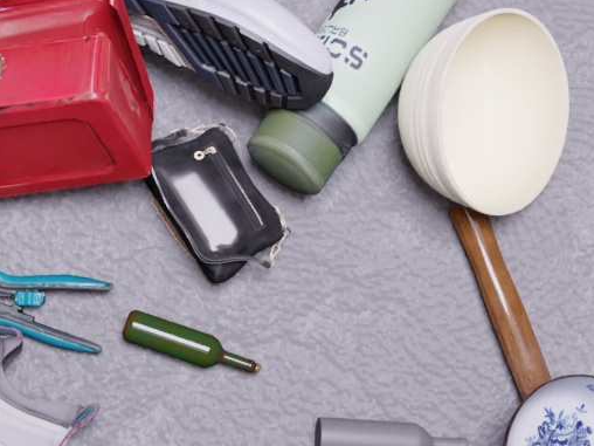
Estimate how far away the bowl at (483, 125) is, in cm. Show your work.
Opposite edges: (494, 9), (494, 216)
True size ≈ 15.6 cm
Size in the image = 216 - 9 = 207 px
Focal length ≈ 1070 px
Distance = focal length * true size / size in the image = 1070 * 15.6 / 207 = 80.6 cm
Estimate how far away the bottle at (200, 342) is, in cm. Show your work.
Opposite edges: (124, 323), (260, 369)
True size ≈ 10.7 cm
Size in the image = sqrt((260 - 124)^2 + (369 - 323)^2) = 144 px
Distance = focal length * true size / size in the image = 1070 * 10.7 / 144 = 79.5 cm
